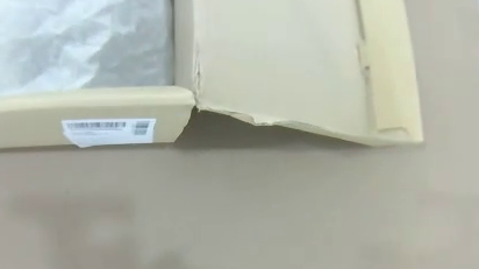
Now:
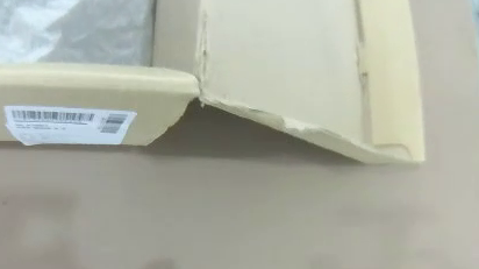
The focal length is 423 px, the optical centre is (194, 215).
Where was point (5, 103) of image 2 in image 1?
[61, 118]
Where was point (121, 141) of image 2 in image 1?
[152, 140]
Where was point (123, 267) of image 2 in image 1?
[163, 241]
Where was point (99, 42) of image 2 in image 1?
[128, 66]
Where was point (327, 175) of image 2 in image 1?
[336, 158]
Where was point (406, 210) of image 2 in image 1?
[415, 187]
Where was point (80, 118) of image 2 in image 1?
[116, 125]
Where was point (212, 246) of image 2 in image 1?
[236, 222]
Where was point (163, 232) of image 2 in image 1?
[194, 211]
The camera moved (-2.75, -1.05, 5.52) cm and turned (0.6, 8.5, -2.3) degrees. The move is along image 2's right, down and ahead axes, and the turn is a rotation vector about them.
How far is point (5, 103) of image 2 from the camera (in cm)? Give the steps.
In image 1: (61, 118)
Lens distortion: too large to triangulate
Depth by eye ≈ 13.2 cm
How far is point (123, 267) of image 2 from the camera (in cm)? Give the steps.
In image 1: (163, 241)
Lens distortion: small
Without the rotation = (163, 241) rotated by (-0.6, -8.5, 2.3) degrees = (98, 244)
Parallax in x = 98 - 123 = -25 px
Pixels from centre = 98 - 194 = -96 px
Depth = (focal length · move right - pixels from centre · move ahead) / parallax = (423 · (-2.75) - (-96) · 5.52) / (-25) = (-1163.25 - (-529.92)) / (-25) = -633.33 / (-25) = 25.3 cm
